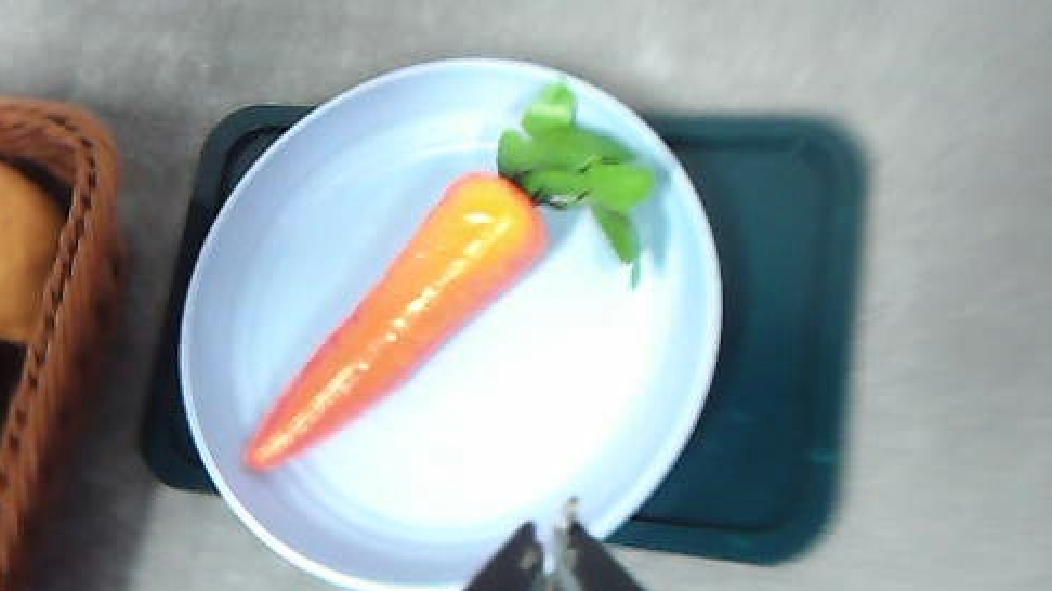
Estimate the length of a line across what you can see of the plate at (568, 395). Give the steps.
Actual size ≈ 19.6 cm
Edge pixels: (188, 422), (706, 225)
Apparent size = √((706 − 188)² + (422 − 225)²) = 554 px
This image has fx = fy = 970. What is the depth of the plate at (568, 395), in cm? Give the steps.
Depth = focal length × actual size ÷ apparent size = 970 × 19.6 ÷ 554 = 34.3 cm
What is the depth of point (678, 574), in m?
0.338
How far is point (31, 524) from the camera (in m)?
0.355
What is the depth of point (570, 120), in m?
0.339
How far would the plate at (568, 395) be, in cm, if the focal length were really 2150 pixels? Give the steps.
Depth = focal length × actual size ÷ apparent size = 2150 × 19.6 ÷ 554 = 76.1 cm
